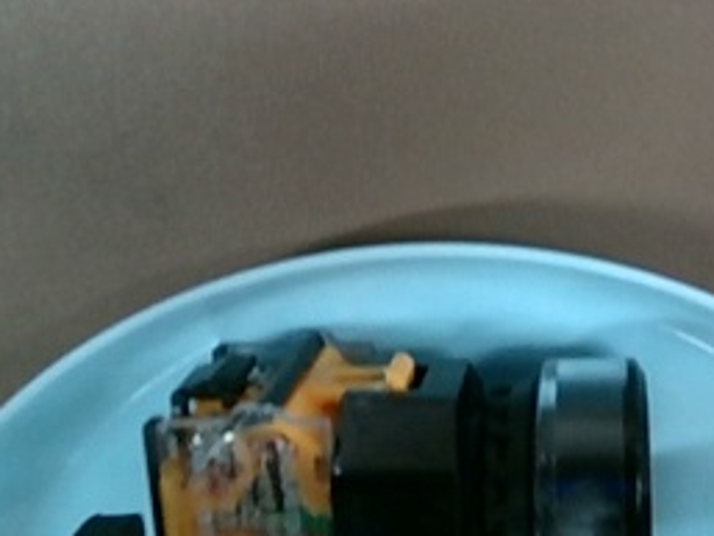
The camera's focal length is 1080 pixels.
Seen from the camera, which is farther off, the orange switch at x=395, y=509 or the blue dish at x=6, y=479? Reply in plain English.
Comparing the blue dish at x=6, y=479 and the orange switch at x=395, y=509, the more distant object is the blue dish.
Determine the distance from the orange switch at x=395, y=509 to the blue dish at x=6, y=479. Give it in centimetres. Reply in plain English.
Going straight from the orange switch at x=395, y=509 to the blue dish at x=6, y=479 covers 6.6 centimeters.
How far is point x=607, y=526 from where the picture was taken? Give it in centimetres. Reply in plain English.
Point x=607, y=526 sits 14.5 centimeters from the camera.
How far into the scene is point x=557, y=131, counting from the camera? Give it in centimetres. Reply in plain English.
From where the picture was taken, point x=557, y=131 is about 16.0 centimeters away.
